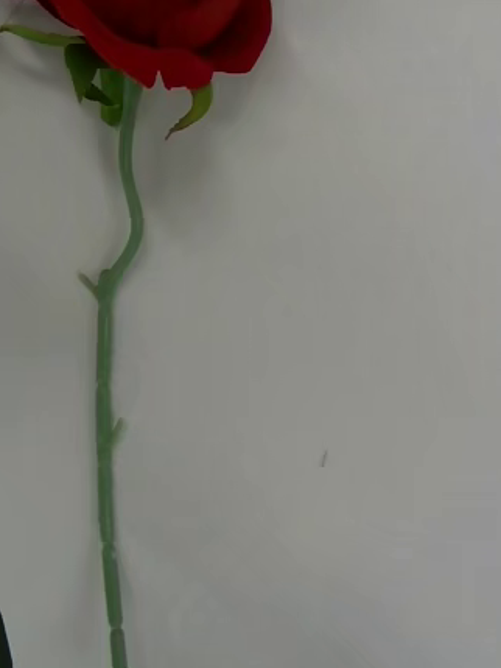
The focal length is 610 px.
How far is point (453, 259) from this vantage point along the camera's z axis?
220 millimetres

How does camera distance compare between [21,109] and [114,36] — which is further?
[21,109]

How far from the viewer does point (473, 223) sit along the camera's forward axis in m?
0.217

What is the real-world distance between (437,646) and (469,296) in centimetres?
14.8

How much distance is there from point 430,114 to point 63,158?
0.427 feet

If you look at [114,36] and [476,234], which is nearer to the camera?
[114,36]

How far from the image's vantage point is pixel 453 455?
0.236m

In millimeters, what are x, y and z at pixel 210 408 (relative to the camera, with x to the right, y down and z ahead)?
(-15, 28, 235)

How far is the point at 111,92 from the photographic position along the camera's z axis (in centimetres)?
20.0

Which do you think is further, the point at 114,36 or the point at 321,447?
the point at 321,447

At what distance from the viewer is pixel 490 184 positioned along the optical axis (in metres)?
0.214

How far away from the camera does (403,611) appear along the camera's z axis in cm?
25.1

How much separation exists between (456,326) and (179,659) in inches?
7.03

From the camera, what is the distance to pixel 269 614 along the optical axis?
25.3 centimetres

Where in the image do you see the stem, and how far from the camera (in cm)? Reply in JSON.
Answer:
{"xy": [106, 474], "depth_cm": 24.2}

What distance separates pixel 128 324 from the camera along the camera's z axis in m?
0.229

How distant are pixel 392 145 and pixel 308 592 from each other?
0.178 metres

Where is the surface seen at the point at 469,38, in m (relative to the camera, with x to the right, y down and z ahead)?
(0.075, -0.101, 0.204)
